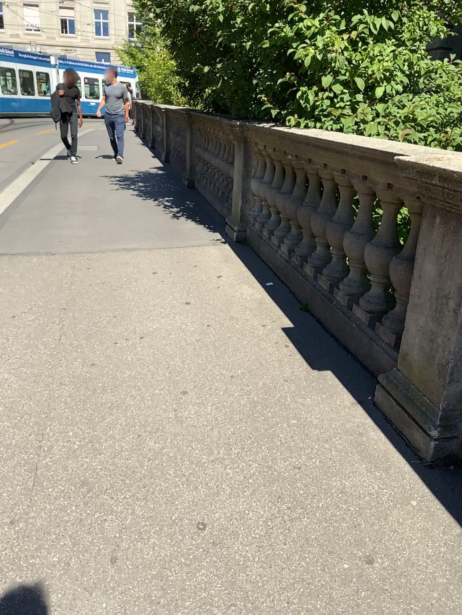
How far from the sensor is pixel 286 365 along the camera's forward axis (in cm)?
265

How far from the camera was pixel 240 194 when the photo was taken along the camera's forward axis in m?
4.76

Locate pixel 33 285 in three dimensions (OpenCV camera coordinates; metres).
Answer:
(-1.41, -0.14, 3.65)

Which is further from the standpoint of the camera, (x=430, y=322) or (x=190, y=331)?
(x=190, y=331)

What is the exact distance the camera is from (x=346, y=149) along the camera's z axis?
2463 mm

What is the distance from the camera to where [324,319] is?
309 centimetres

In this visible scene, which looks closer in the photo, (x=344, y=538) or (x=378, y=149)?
(x=344, y=538)

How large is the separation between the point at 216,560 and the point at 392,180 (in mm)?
1640

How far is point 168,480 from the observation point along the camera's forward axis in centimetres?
183

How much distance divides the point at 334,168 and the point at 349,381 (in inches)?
45.8

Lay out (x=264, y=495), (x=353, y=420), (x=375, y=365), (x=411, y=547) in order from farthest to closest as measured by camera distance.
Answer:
(x=375, y=365) > (x=353, y=420) > (x=264, y=495) > (x=411, y=547)

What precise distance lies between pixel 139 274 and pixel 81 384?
5.17ft

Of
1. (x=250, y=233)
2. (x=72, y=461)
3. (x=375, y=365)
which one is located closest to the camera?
(x=72, y=461)

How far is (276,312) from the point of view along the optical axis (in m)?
3.31

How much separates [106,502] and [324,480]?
0.77 m

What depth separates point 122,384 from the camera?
244 centimetres

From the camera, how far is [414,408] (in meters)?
2.02

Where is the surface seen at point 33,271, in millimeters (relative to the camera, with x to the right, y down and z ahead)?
(-1519, -263, 3930)

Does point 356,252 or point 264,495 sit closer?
point 264,495

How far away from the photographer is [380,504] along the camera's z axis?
1732 millimetres

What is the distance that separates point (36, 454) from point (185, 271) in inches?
86.3

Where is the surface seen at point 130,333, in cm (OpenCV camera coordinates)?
(-59, 16, 296)

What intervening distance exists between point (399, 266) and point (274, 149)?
6.21ft
